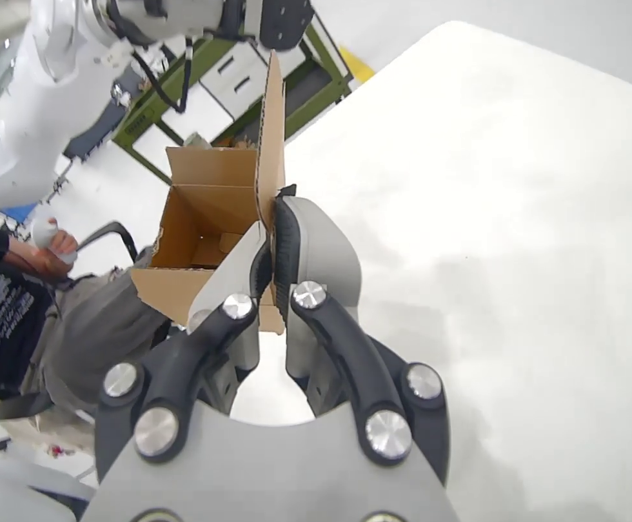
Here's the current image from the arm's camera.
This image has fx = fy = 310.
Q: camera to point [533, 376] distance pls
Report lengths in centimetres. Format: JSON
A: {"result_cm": 21.9}
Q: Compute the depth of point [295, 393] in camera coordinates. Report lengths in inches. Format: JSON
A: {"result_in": 12.4}
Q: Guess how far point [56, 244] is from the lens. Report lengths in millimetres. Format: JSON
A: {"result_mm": 729}
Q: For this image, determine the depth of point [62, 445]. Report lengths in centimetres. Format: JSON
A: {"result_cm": 79.9}
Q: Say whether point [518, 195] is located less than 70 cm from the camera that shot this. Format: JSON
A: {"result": true}
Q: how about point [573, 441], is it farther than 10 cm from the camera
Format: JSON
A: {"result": true}
